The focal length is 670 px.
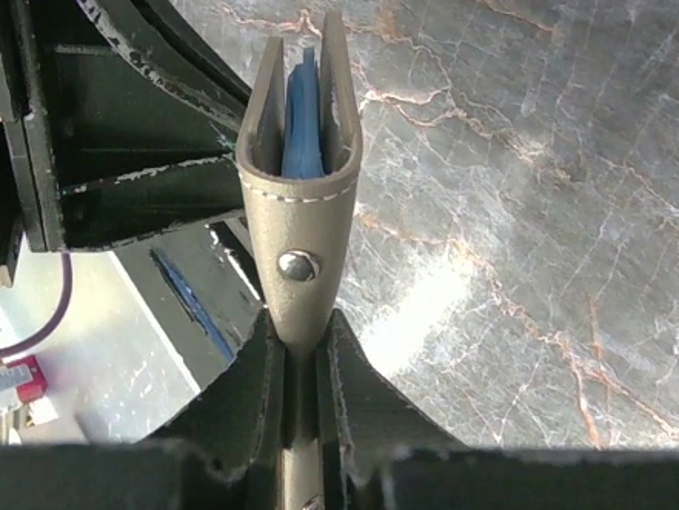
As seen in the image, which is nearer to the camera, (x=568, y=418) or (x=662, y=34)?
(x=662, y=34)

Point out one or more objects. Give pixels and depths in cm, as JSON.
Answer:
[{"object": "round snap", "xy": [294, 268], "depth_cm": 11.1}]

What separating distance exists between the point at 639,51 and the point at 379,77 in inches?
3.90

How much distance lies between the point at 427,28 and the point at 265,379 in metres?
0.173

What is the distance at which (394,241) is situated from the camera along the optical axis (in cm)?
27.7

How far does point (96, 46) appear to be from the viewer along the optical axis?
5.85 inches

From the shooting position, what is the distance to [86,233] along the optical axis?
0.595 feet

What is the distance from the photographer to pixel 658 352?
208 mm

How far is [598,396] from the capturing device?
0.228 m

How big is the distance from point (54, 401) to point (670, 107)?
2.326 ft

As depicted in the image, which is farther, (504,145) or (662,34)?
(504,145)

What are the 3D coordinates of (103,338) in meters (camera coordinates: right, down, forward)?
(-0.200, 0.070, 0.554)

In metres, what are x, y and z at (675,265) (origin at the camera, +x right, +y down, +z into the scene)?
(0.097, 0.003, 0.197)

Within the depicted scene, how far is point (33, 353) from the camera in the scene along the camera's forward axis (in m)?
0.743

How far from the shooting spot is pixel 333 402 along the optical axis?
0.092 m

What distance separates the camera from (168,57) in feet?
0.523
